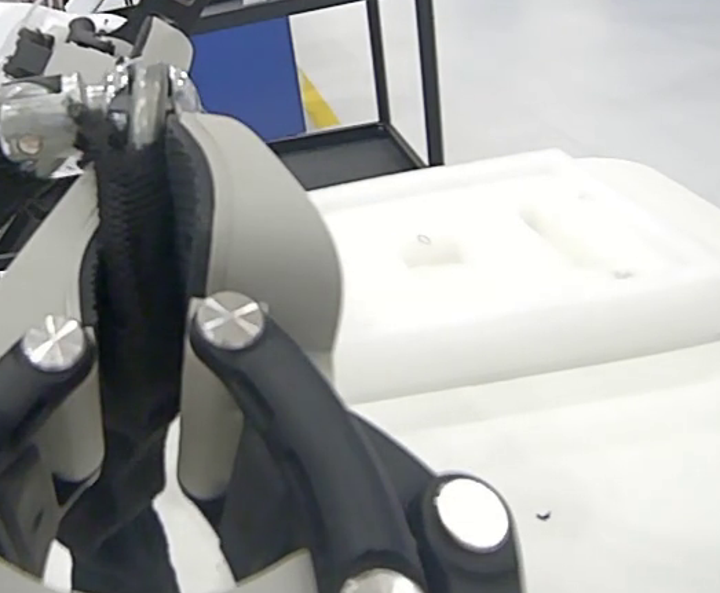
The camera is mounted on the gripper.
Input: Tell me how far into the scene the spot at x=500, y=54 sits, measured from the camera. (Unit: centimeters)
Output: 284.9
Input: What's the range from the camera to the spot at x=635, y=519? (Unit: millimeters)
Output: 359
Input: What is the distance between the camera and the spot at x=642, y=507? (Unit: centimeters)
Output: 36.6
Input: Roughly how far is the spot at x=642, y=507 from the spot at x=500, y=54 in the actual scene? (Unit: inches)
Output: 108.3
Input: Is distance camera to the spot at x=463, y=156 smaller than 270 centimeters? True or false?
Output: True
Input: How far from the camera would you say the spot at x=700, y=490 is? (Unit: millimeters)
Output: 372
